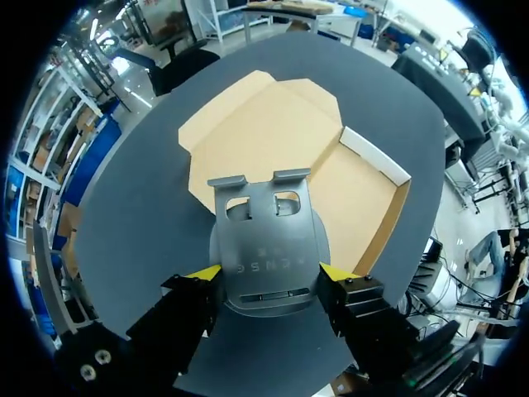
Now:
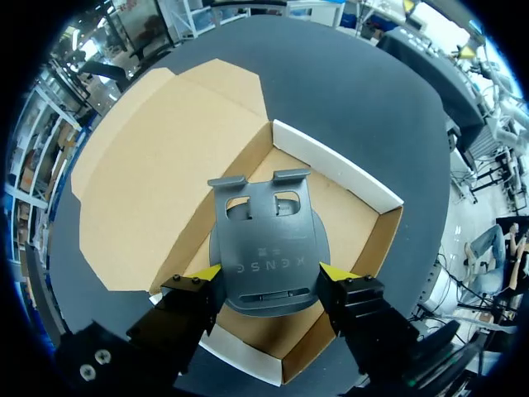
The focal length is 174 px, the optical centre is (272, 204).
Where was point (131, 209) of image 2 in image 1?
[261, 162]
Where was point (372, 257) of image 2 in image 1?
[396, 206]
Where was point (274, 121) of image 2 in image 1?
[345, 127]
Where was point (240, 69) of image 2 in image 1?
[321, 91]
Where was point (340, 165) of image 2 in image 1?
[378, 155]
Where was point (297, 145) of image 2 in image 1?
[355, 142]
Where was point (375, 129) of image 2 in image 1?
[393, 138]
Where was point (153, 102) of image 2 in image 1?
[265, 97]
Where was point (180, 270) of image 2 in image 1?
hidden
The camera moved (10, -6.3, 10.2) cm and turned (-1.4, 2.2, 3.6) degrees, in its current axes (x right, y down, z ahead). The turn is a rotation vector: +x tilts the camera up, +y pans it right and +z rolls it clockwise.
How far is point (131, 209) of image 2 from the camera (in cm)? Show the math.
Match in image 1: (261, 162)
Lens distortion: too large to triangulate
Depth ≈ 11.8 cm
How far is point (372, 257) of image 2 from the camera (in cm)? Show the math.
Match in image 1: (396, 206)
Lens distortion: too large to triangulate
Depth ≈ 13.3 cm
